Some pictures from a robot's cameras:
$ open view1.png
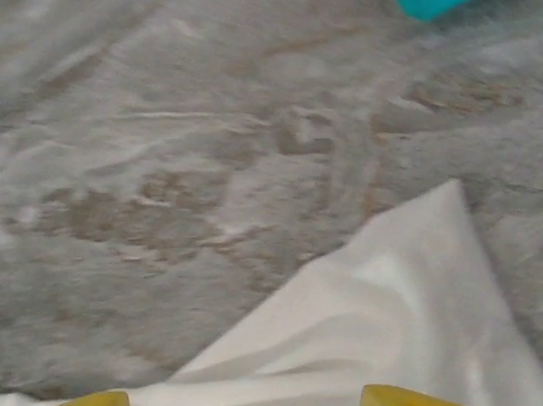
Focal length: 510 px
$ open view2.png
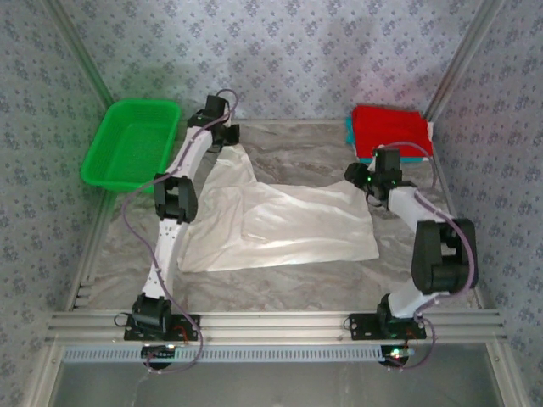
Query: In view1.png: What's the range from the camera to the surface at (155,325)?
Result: Looking through the camera, the surface at (155,325) is about 22.5 centimetres away.
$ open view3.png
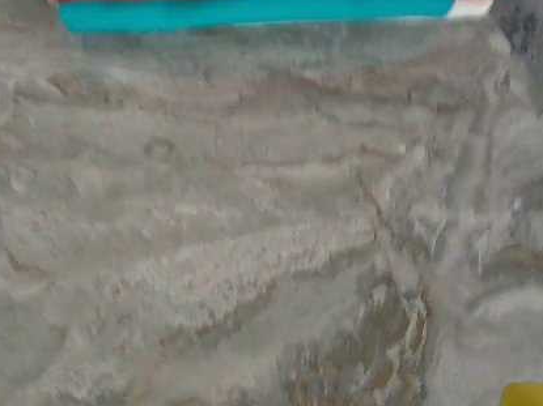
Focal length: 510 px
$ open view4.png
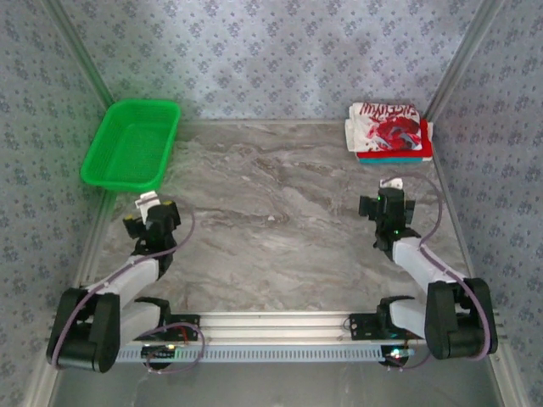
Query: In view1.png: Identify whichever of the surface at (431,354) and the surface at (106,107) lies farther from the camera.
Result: Between the surface at (431,354) and the surface at (106,107), the object deeper in the scene is the surface at (106,107).
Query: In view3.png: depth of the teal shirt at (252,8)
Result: Looking through the camera, the teal shirt at (252,8) is about 27.1 centimetres away.
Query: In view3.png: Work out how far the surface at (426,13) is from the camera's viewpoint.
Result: Judging by eye, the surface at (426,13) is 31.2 centimetres from the camera.
